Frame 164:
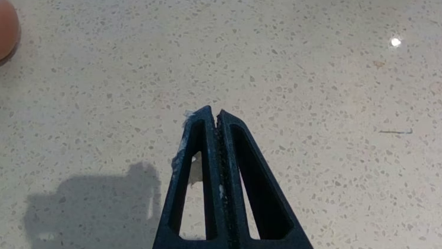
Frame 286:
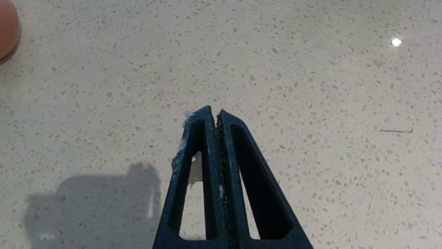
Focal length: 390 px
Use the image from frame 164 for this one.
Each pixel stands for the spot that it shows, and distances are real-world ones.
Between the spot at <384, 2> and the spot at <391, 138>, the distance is 5.1 inches.
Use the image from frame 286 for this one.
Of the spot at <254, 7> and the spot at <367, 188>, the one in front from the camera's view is the spot at <367, 188>.
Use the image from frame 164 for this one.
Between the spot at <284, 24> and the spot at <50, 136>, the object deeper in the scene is the spot at <284, 24>.
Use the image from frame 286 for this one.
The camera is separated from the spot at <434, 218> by 11.4 inches.
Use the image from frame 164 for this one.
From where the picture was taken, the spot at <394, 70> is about 13.2 inches away.
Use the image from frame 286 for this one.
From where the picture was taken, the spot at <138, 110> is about 11.8 inches away.
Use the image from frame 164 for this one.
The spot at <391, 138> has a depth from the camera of 12.2 inches.
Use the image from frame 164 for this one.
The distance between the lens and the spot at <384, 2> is 14.3 inches.
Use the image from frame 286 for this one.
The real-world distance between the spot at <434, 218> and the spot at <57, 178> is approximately 10.8 inches.
